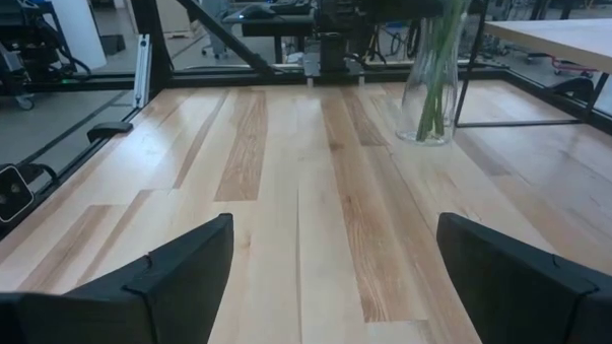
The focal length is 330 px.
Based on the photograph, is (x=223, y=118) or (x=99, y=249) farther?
(x=223, y=118)

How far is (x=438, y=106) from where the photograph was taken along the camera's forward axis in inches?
13.21

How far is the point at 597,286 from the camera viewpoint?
0.06 meters

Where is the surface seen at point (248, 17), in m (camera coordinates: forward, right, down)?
(1.120, -0.199, -0.530)

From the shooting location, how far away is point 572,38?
32.3cm

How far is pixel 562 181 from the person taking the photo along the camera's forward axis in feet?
1.22

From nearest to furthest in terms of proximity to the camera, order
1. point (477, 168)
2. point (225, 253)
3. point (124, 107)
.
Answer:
point (225, 253) < point (477, 168) < point (124, 107)

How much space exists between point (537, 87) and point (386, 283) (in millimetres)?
569

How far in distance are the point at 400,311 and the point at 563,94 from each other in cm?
55.3

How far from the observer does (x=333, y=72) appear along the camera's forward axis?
0.68 m

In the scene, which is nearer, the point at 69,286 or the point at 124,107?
the point at 69,286

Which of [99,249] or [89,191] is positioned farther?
[89,191]

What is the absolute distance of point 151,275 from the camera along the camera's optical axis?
0.07 metres

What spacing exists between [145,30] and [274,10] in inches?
25.69

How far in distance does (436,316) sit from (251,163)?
0.27 metres

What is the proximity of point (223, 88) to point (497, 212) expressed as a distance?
0.55 m

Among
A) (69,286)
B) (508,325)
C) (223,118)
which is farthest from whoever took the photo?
(223,118)

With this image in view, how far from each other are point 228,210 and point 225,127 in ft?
0.69

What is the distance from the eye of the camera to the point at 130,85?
0.68 metres

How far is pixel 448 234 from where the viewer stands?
0.10 meters

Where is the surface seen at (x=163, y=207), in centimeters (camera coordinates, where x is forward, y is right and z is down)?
(33.9, -14.7, 3.7)

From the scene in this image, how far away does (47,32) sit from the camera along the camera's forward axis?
25.06 inches

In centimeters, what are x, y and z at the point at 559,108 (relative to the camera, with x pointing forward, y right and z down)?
(55.5, 43.2, -10.9)
